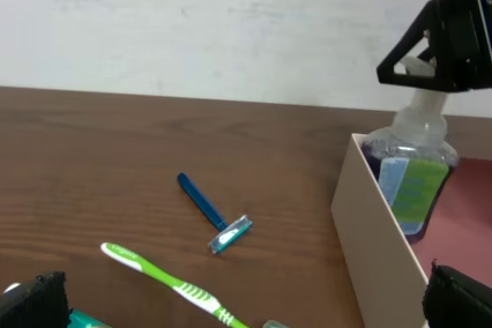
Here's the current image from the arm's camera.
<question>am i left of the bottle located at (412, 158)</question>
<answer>yes</answer>
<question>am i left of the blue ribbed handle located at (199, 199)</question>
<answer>no</answer>
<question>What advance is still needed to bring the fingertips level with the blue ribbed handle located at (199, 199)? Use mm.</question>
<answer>248</answer>
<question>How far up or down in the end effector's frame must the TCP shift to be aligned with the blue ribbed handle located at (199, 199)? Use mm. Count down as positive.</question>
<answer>132</answer>
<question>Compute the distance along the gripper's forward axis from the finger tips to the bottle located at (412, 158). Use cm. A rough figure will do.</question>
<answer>20</answer>
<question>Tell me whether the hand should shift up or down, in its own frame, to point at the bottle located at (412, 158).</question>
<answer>down</answer>
